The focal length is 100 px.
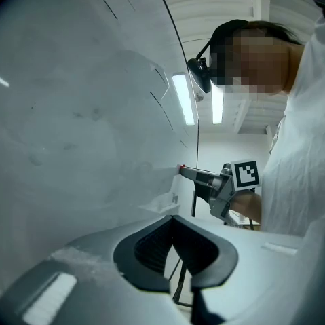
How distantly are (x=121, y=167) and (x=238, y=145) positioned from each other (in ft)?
10.111

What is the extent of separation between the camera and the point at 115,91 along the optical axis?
0.301 ft

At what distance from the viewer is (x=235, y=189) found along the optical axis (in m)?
0.177

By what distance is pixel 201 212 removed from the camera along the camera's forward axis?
2169 mm

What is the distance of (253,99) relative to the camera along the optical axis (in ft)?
4.496

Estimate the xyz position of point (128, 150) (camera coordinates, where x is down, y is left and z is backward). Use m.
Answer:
(-0.014, 0.041, -0.117)

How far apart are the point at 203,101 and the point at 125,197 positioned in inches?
87.23

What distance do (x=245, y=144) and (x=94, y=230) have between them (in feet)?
10.559

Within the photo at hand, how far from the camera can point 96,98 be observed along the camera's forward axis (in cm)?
7.4

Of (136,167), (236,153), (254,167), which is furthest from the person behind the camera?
(236,153)

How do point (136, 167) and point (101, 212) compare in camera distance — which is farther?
point (136, 167)

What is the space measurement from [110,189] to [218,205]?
0.225 metres

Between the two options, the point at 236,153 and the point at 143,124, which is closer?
the point at 143,124

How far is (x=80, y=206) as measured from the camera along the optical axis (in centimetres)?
6.7

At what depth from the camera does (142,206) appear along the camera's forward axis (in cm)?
14.4

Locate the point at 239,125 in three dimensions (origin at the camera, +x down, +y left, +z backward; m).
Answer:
(-0.902, -1.886, -2.045)

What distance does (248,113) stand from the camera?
5.684ft

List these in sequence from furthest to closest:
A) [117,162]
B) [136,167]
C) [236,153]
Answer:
[236,153] → [136,167] → [117,162]

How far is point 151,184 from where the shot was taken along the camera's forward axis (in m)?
0.166

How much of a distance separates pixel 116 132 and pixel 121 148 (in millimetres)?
19

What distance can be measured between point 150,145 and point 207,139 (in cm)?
287.4

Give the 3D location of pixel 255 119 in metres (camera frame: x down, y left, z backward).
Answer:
(-1.050, -2.239, -1.799)

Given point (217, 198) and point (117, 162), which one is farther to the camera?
point (217, 198)
